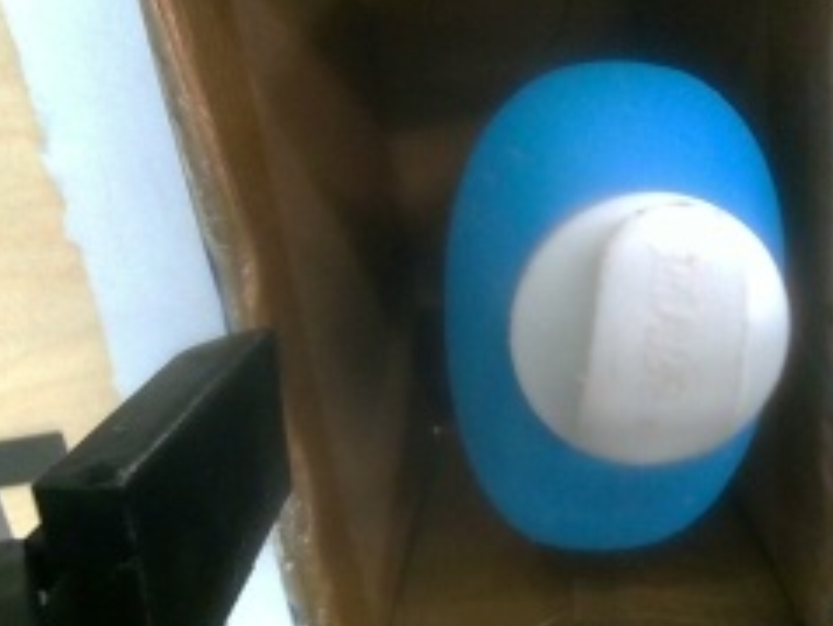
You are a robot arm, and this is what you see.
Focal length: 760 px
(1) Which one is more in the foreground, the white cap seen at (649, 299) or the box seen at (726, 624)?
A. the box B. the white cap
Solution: B. the white cap
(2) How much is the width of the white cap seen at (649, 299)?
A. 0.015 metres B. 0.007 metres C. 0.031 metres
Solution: C. 0.031 metres
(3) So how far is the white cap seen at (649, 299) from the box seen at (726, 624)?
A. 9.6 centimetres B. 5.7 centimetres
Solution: A. 9.6 centimetres
